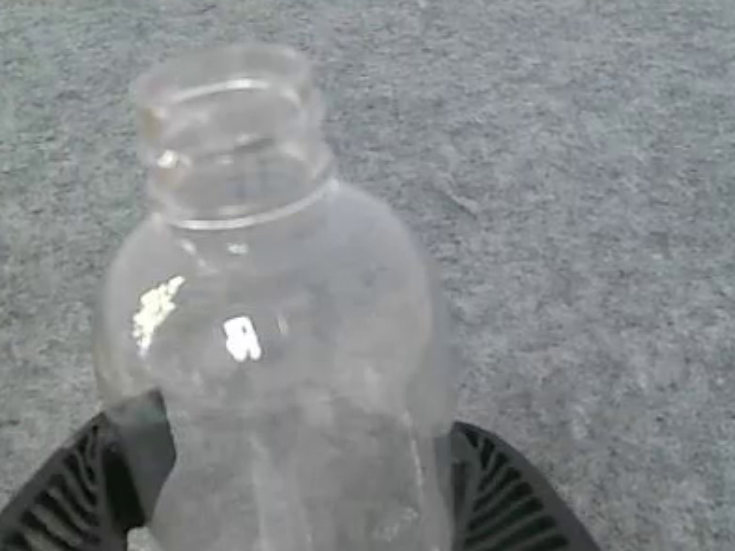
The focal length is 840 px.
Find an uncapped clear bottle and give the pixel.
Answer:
[281, 296]

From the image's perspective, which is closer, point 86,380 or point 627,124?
point 86,380

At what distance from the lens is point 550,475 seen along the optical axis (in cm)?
26.9

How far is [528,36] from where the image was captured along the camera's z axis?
43.8 cm

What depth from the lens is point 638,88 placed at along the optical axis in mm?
409

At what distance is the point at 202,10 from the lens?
0.448 m

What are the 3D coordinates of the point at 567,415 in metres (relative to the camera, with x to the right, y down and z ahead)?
(0.066, 0.046, 0.284)

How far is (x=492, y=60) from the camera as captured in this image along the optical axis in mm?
423

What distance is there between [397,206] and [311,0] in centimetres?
16.8

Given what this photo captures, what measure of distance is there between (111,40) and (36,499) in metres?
0.370

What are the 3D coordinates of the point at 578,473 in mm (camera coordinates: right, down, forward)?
(66, 62, 269)

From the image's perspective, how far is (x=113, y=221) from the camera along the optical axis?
13.32 inches

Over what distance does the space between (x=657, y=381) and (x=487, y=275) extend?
71 millimetres

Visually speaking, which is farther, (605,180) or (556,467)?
(605,180)

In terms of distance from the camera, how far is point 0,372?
0.287 m

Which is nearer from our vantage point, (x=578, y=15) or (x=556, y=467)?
(x=556, y=467)

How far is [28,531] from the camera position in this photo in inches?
3.78
